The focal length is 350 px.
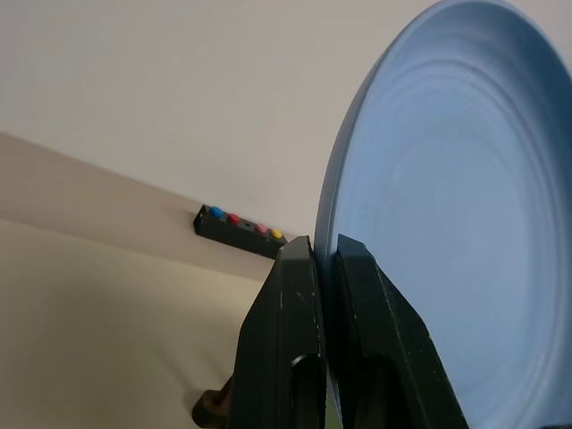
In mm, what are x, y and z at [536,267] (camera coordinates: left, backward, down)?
(-134, -187, 26)

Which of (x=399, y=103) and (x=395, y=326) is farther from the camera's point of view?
(x=399, y=103)

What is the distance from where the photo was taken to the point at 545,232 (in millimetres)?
191

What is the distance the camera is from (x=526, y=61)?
162mm

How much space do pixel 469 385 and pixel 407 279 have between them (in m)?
0.062

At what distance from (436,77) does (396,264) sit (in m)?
0.077

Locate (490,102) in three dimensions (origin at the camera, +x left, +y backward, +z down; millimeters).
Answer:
(-95, -162, -54)

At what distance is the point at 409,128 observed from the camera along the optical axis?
0.442 ft

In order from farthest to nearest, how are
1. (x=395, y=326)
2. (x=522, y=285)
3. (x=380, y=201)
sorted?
(x=522, y=285), (x=380, y=201), (x=395, y=326)

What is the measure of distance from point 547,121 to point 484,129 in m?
0.050

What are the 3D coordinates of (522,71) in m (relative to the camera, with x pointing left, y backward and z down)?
(-0.111, -0.164, -0.070)

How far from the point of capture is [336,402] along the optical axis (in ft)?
0.250

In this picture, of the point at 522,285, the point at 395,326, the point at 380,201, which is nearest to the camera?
the point at 395,326

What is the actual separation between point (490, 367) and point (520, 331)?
31 millimetres

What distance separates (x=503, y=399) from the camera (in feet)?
0.514

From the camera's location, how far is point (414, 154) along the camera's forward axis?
13.7 cm

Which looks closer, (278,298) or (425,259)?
(278,298)

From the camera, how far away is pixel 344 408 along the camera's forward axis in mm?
69

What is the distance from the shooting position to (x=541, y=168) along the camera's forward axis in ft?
0.616

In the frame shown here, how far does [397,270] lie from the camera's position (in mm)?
127

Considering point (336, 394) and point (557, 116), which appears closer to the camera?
point (336, 394)

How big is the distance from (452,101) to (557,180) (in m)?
0.095

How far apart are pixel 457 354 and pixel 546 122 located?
0.131 m
